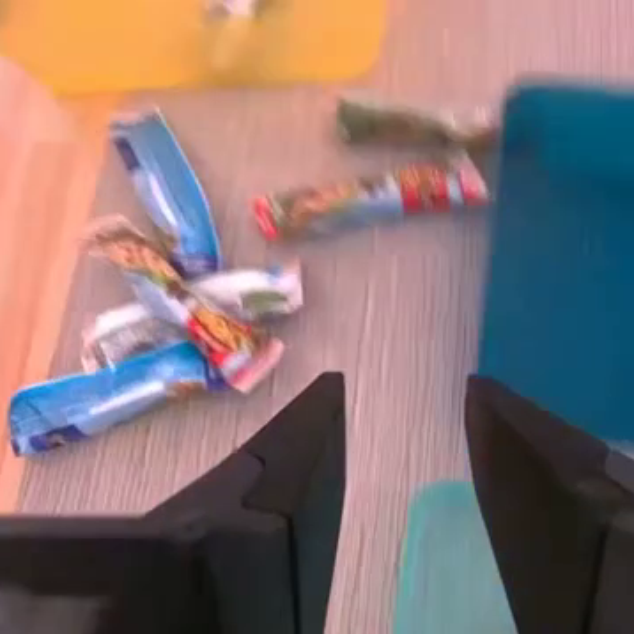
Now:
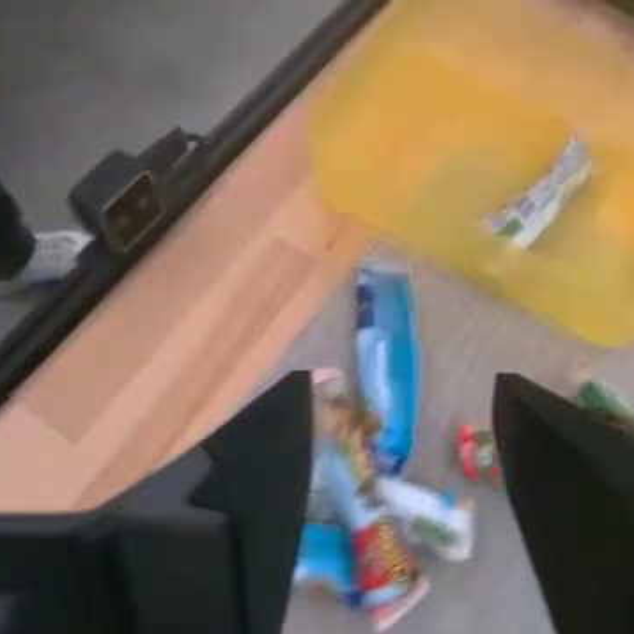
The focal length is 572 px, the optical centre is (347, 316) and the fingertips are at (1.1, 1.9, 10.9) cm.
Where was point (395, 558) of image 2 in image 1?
[231, 332]
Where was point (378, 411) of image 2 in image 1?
[170, 229]
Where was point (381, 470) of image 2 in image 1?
[192, 272]
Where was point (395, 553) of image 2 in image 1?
[229, 328]
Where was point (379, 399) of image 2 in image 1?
[168, 219]
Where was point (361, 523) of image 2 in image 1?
[183, 318]
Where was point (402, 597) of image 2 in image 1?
[256, 359]
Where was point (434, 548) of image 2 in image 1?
[272, 310]
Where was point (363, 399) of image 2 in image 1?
[156, 226]
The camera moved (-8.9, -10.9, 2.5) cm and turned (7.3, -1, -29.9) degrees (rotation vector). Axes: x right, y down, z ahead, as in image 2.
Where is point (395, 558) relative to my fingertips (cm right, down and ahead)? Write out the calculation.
Match in image 1: (231, 332)
Lens distortion: small
Without the rotation = (231, 332) rotated by (-7.3, 1, 29.9) degrees = (229, 344)
Parallax in y = 344 - 558 = -214 px
Pixels from centre = 344 - 316 = 28 px
Depth = (focal length * move down - pixels from centre * move ahead) / parallax = (572 * (-10.9) - 28 * 2.5) / (-214) = (-6234.8 - 70) / (-214) = -6304.8 / (-214) = 29.5 cm
Right of the camera = (x - centre x) * depth / focal length = (395 - 347) * 29.5 / 572 = 2.5 cm
Down from the camera = (y - centre y) * depth / focal length = (558 - 316) * 29.5 / 572 = 12.5 cm
Offset = (right, down, depth) - fingertips = (2.5, 12.5, 29.5) - (1.1, 1.9, 10.9) = (1.4, 10.6, 18.6) cm
Would closing now pinch that exact spot? no
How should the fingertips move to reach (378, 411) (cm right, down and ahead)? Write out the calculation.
Match in image 1: (170, 229)
Lens distortion: small
Without the rotation = (170, 229) rotated by (-7.3, 1, 29.9) degrees = (231, 228)
Parallax in y = 228 - 411 = -183 px
Pixels from centre = 228 - 316 = -88 px
Depth = (focal length * move down - pixels from centre * move ahead) / parallax = (572 * (-10.9) - (-88) * 2.5) / (-183) = (-6234.8 - (-220)) / (-183) = -6014.8 / (-183) = 32.9 cm
Right of the camera = (x - centre x) * depth / focal length = (378 - 347) * 32.9 / 572 = 1.8 cm
Down from the camera = (y - centre y) * depth / focal length = (411 - 316) * 32.9 / 572 = 5.5 cm
Offset = (right, down, depth) - fingertips = (1.8, 5.5, 32.9) - (1.1, 1.9, 10.9) = (0.7, 3.6, 22.0) cm
Would closing now pinch that exact spot? no
